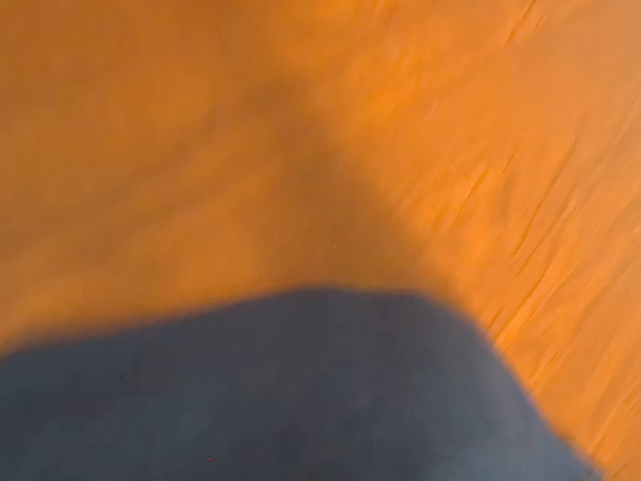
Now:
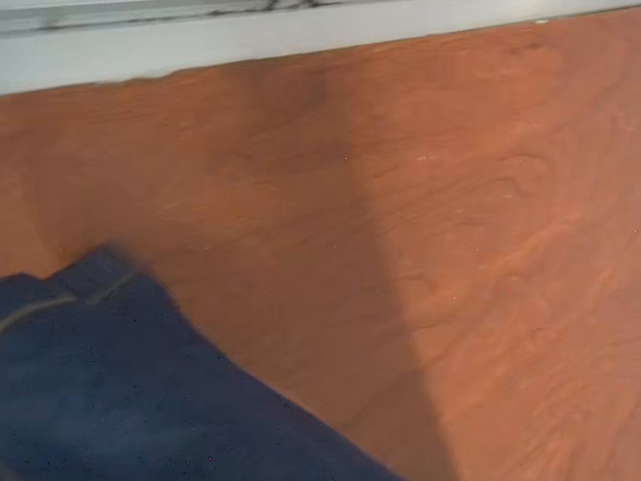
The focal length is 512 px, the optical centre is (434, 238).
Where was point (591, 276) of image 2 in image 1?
[497, 19]
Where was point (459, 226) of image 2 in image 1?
out of view
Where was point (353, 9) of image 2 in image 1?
out of view
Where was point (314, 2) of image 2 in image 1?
out of view
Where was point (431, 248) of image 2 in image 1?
out of view
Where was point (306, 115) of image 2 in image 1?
out of view
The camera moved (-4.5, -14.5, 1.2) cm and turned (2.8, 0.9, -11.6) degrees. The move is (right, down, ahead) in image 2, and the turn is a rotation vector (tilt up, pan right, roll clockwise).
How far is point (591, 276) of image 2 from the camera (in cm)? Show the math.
Same point in image 1: (497, 19)
Lens distortion: small, but non-square pixels can throw off triangulation
Estimated depth ~ 37.0 cm
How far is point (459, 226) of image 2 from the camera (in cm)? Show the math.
Same point in image 1: out of view, so can't triangulate
Estimated depth ~ 28.9 cm
